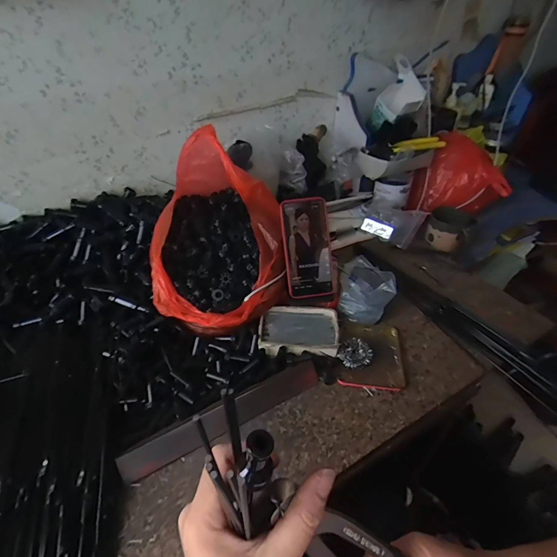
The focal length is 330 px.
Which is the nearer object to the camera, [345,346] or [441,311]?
[345,346]

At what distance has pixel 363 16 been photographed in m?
0.770

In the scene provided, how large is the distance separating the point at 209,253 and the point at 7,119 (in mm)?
424

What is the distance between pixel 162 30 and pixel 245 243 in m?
0.425

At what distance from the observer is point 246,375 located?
1.659 feet

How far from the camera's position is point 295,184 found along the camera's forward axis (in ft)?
2.604

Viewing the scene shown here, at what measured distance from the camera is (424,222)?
78.1cm

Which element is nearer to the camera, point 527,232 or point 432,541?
point 432,541

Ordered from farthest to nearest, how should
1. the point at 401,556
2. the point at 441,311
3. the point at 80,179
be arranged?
the point at 80,179 → the point at 441,311 → the point at 401,556

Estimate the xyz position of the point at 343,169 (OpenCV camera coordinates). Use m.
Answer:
(0.165, -0.277, 0.841)

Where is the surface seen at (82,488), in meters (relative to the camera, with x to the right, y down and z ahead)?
(-0.223, 0.239, 0.379)

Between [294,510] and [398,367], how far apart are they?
0.375 m

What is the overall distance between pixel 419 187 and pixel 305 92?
1.255 feet

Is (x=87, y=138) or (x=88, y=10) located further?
(x=87, y=138)

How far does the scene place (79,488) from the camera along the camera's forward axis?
378 millimetres

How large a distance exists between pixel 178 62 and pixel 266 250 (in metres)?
0.420

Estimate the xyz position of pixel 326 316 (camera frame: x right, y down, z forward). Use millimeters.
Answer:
(84, 66, 579)

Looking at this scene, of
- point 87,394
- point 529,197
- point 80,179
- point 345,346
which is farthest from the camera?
point 529,197

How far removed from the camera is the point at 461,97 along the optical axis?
101.0 cm

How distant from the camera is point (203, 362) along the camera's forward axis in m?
0.514

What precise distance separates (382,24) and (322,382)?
32.57 inches

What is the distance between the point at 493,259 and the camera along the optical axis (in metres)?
1.053

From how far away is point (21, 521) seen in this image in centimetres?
35.0
